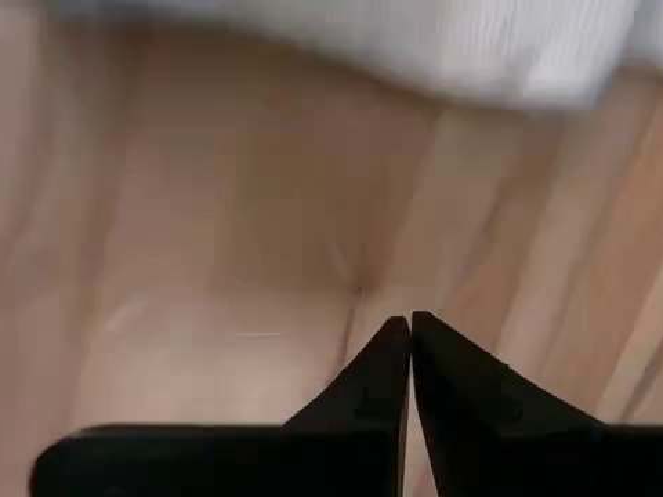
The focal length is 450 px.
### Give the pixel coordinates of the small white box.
not in view

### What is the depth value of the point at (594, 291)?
125 mm

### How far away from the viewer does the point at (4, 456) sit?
108 mm

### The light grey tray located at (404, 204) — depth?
light grey tray not found

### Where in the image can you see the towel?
(481, 40)

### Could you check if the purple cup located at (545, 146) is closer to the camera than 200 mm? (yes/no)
not in frame

